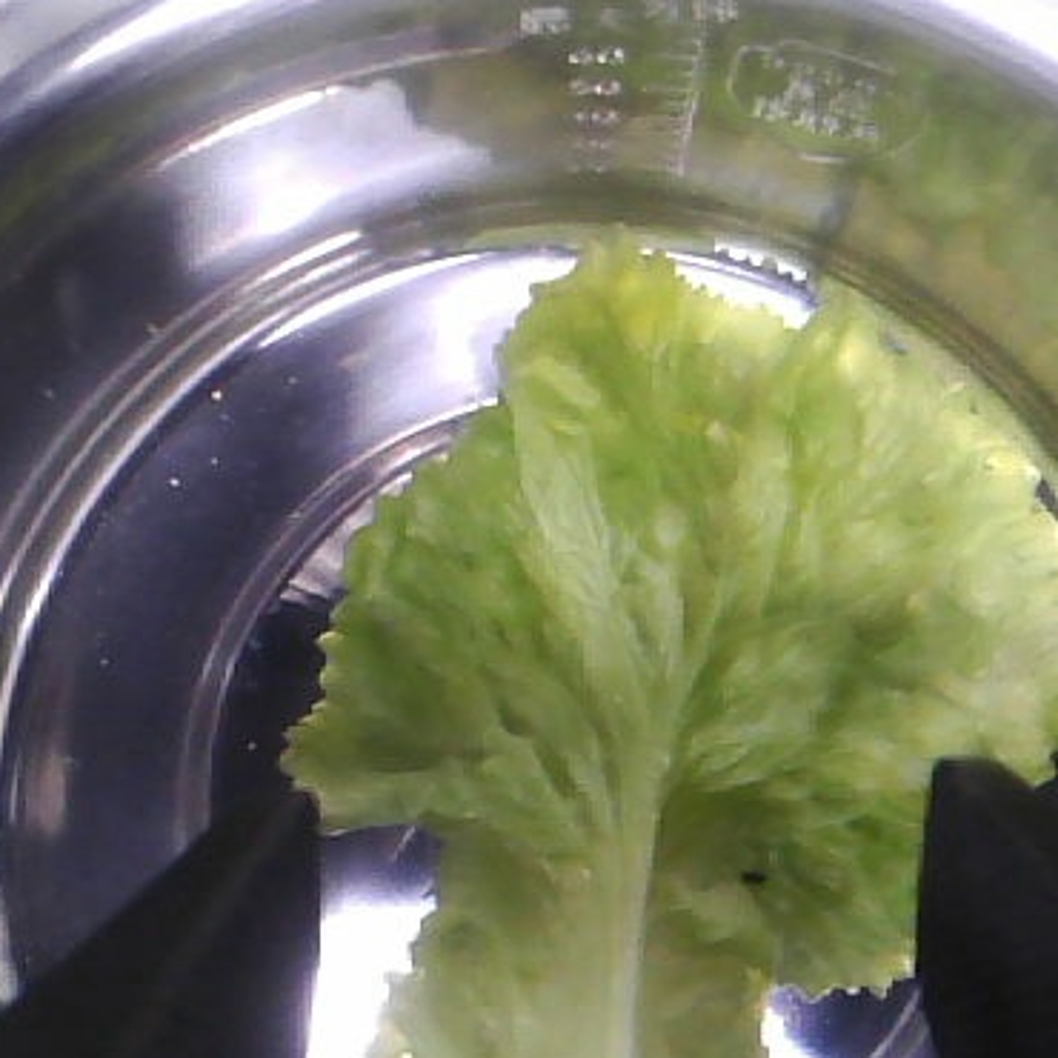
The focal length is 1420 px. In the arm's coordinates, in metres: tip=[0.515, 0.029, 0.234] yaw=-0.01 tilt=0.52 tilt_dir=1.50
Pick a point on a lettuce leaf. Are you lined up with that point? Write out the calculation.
Lettuce leaf: at (704, 604)
Spot straight below the gripper: (574, 805)
Error right in the image: about 0.021 m
Error up in the image: about 0.031 m
Image right, in the arm's axes = (cos(yaw), sin(yaw)) = (cos(-0.01), sin(-0.01)) = (1.000, -0.010)
Image up, in the arm's axes = (-sin(yaw), cos(yaw)) = (0.010, 1.000)
Move = error right * image right + error up * image up = 0.021 * (1.000, -0.010) + 0.031 * (0.010, 1.000) = (0.021, 0.031) m
Goal = tip + move = (0.515, 0.029) + (0.021, 0.031) = (0.536, 0.060) m
Distance to move = sqrt(0.021^2 + 0.031^2) = 0.037 m
Lined up (within 0.02 m)? 0.037 >= 0.02, so no
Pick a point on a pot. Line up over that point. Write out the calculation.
Pot: at (21, 315)
Spot straight below the gripper: (574, 805)
Error right in the image: about -0.070 m
Error up in the image: about 0.061 m
Image right, in the arm's axes = (cos(yaw), sin(yaw)) = (cos(-0.01), sin(-0.01)) = (1.000, -0.010)
Image up, in the arm's axes = (-sin(yaw), cos(yaw)) = (0.010, 1.000)
Move = error right * image right + error up * image up = -0.070 * (1.000, -0.010) + 0.061 * (0.010, 1.000) = (-0.069, 0.062) m
Goal = tip + move = (0.515, 0.029) + (-0.069, 0.062) = (0.446, 0.091) m
Distance to move = sqrt((-0.069)^2 + 0.062^2) = 0.093 m
Lined up already (within 0.02 m)? 0.093 >= 0.02, so no
